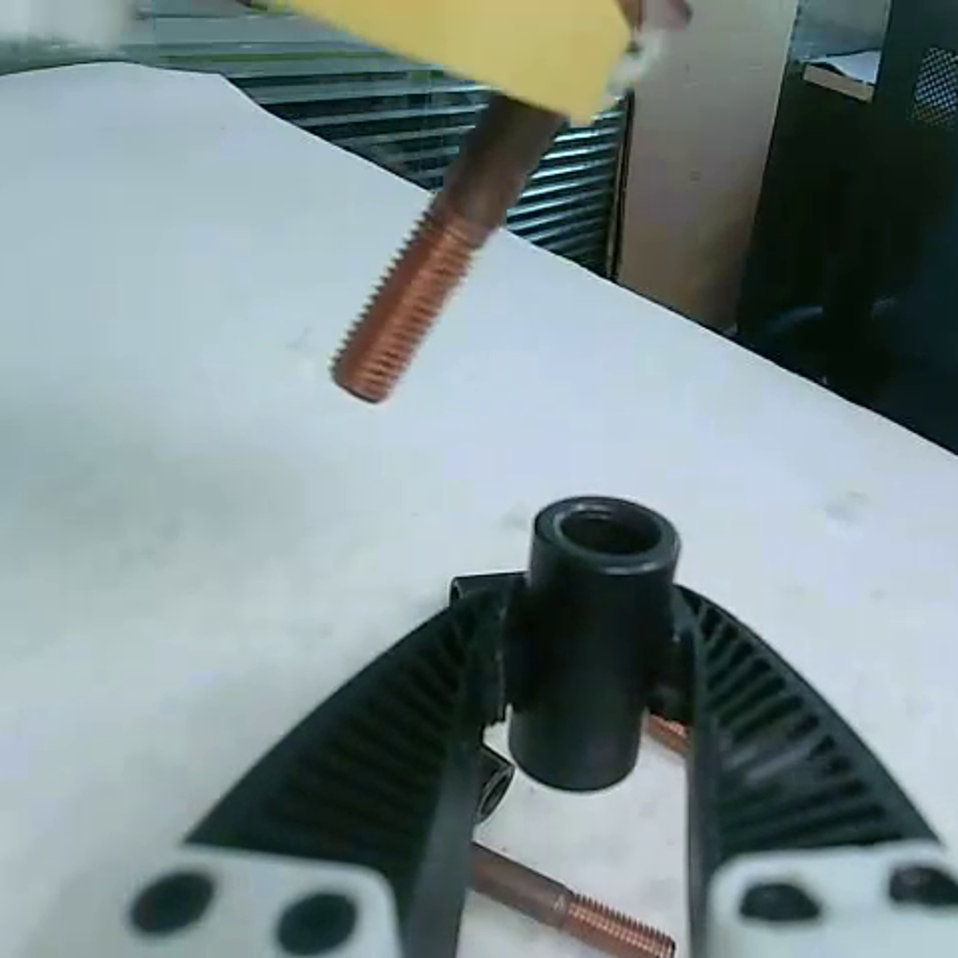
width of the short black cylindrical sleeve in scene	0.9 inches
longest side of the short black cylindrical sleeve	1.6 inches
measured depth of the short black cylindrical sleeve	4.7 inches
